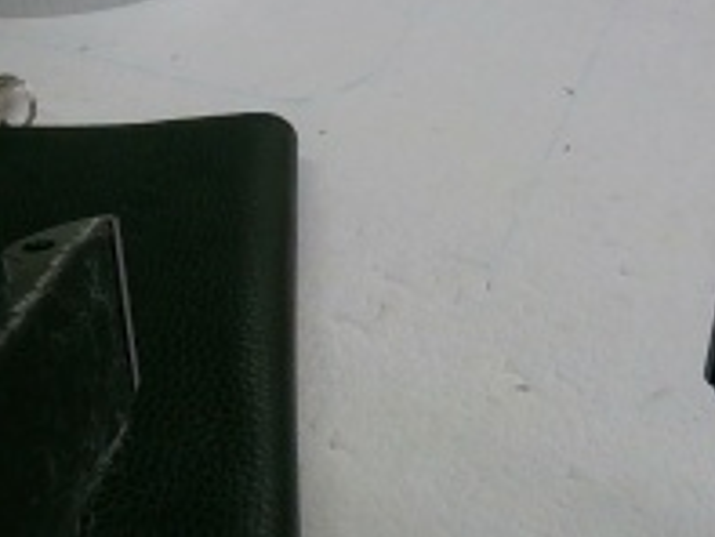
Guess how far the wallet @ (190, 266) is from the lens. Answer: Estimated at 18.9 centimeters.
How far is the wallet @ (190, 266) from the surface at (368, 520)? Answer: Roughly 7.3 centimeters.
i need the depth for the surface at (81, 194) Answer: The depth is 21.1 centimeters.
closer to camera: the surface at (45, 165) or the surface at (284, 520)? Answer: The surface at (284, 520) is closest.
Find the distance between the surface at (248, 194) and the camera. Answer: Estimated at 20.8 centimeters.
